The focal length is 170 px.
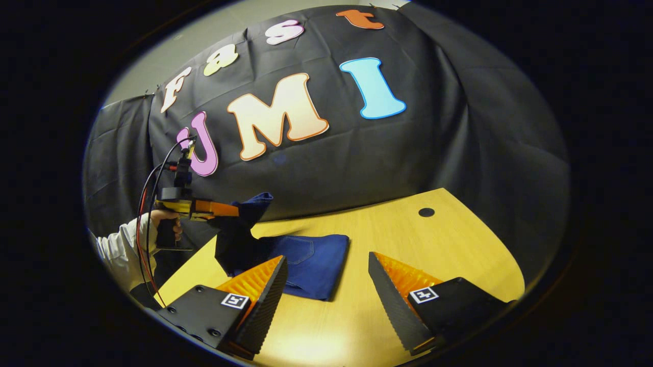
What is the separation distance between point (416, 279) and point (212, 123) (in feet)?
2.78

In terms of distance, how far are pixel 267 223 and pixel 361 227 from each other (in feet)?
1.53

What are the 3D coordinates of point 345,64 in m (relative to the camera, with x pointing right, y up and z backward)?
(0.068, 0.518, -0.440)

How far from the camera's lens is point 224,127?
1.826 feet

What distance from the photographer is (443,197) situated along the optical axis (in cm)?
49.7

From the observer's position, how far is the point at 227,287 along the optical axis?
0.252 ft

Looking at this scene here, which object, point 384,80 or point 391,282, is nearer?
point 391,282

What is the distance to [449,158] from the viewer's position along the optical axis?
0.51 m

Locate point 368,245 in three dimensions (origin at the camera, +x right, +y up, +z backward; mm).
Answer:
(116, -186, -424)

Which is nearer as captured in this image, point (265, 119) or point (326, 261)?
point (326, 261)

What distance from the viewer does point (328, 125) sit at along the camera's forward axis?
526 mm

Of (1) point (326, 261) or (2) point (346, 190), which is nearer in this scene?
(1) point (326, 261)

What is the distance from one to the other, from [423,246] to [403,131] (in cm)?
42.0

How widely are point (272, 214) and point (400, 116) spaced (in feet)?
2.30

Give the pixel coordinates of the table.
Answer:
[357, 315]

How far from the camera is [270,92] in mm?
511

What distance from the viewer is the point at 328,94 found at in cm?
49.3

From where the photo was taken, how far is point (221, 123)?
551 mm
